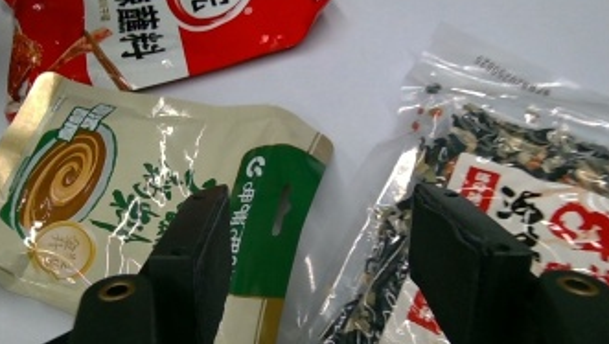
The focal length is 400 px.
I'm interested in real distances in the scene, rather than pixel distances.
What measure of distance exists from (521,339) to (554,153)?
0.472ft

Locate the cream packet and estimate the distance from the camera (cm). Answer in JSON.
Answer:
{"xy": [127, 194], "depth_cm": 19.5}

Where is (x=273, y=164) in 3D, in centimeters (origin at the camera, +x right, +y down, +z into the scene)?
(-1.5, -0.3, 19.0)

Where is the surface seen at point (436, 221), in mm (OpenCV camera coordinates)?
(28, 11, 86)

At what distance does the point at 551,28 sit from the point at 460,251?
230 millimetres

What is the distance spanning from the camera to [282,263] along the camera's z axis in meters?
0.16

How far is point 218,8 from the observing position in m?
0.27

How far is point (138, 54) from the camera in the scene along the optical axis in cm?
24.8

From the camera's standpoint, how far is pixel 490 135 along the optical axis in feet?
0.64

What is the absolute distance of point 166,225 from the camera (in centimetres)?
19.5

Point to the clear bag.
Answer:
[562,177]

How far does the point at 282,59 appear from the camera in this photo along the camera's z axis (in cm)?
25.0

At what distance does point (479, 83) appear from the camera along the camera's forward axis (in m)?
0.22

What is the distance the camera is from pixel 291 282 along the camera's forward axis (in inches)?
6.98

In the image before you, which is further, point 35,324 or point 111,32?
point 111,32

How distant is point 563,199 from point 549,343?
13.5 centimetres

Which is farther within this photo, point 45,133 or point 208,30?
point 208,30

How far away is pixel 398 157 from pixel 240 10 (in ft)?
0.49

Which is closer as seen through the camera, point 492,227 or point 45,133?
point 492,227
